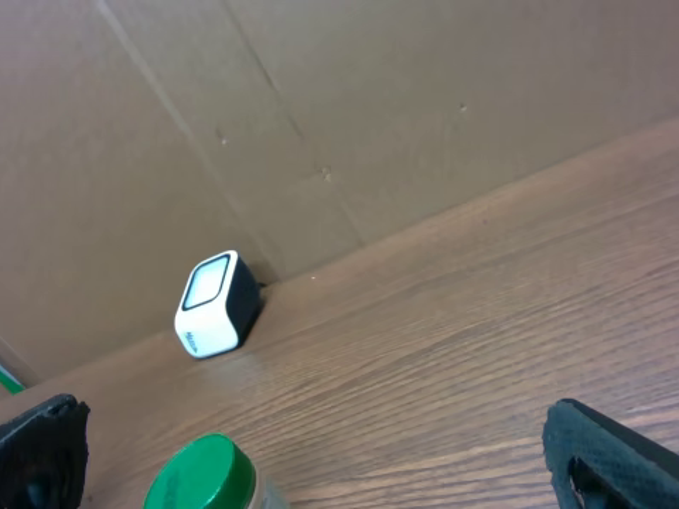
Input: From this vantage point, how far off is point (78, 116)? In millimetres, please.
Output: 625mm
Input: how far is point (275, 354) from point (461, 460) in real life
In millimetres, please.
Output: 280mm
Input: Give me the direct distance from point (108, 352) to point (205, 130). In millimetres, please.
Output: 492mm
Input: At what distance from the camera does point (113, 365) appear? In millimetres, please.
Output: 766mm
